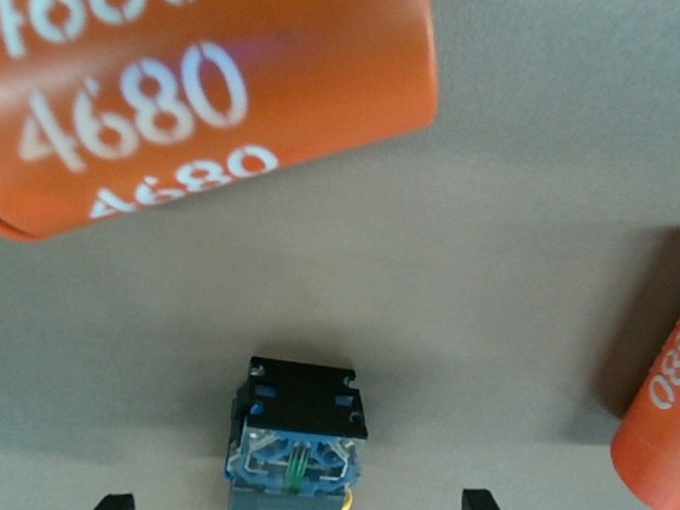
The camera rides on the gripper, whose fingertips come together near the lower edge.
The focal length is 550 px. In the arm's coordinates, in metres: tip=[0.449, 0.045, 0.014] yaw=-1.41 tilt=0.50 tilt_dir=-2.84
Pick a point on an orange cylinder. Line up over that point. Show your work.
Orange cylinder: at (67, 89)
Spot straight below the gripper: (301, 504)
Gap right in the picture: about -0.028 m
Gap up in the picture: about 0.124 m
Picture right, in the arm's axes = (cos(yaw), sin(yaw)) = (cos(-1.41), sin(-1.41)) = (0.160, -0.987)
Picture up, in the arm's axes = (-sin(yaw), cos(yaw)) = (0.987, 0.160)
Move = gap right * picture right + gap up * picture up = -0.028 * (0.160, -0.987) + 0.124 * (0.987, 0.160) = (0.118, 0.047) m
Target = tip + move = (0.449, 0.045) + (0.118, 0.047) = (0.567, 0.092) m
Distance to move = sqrt(0.118^2 + 0.047^2) = 0.127 m
Already lined up (within 0.02 m)? 0.127 >= 0.02, so no
